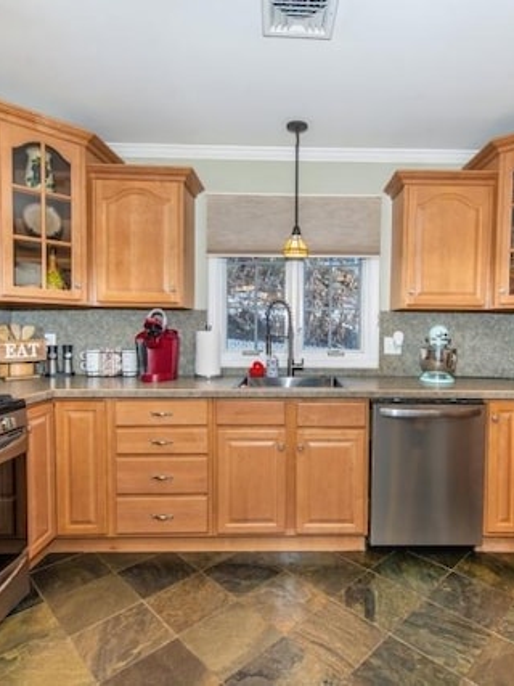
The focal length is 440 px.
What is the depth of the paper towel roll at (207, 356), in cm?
279.3
